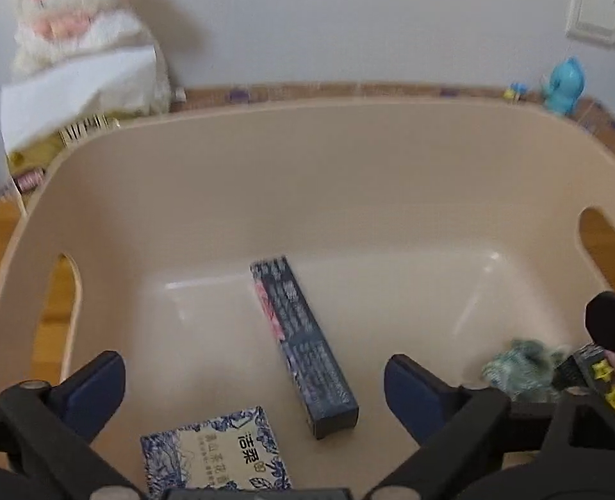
Less than 40 cm from the camera: is that where the blue-and-white tissue box at (218, 452) is? Return a boolean.
true
What is the Euclidean distance between the long dark box at (304, 347) and the point at (35, 85)?
I'd say 27.9 cm.
how far is it the white plush lamb at (83, 20) to the blue-and-white tissue box at (218, 452)
roughly 36.7 cm
how far between the beige plastic bin at (320, 161) and the point at (589, 182)
Around 16.1 cm.
Estimate, in the real 3D scene, the distance from the point at (205, 400) to the green scrunchie at (522, 369).
About 17.3 cm apart.
